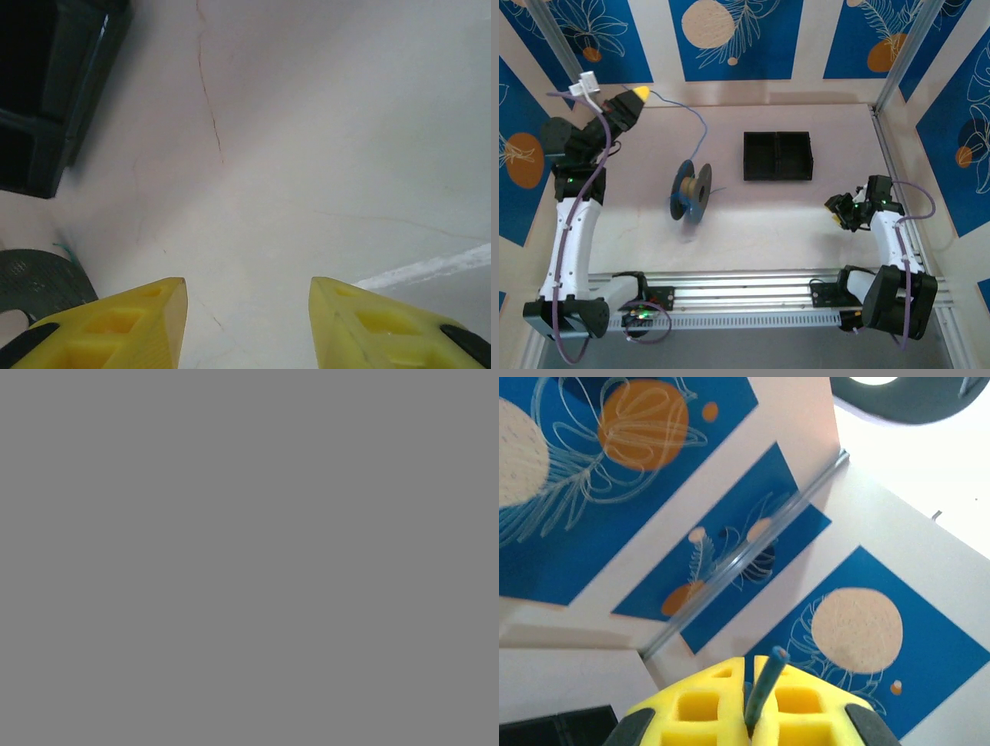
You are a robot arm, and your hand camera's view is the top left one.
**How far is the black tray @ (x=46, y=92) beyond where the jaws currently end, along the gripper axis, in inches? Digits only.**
5.5

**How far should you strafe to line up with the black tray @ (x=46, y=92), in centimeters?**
13.7 to the left

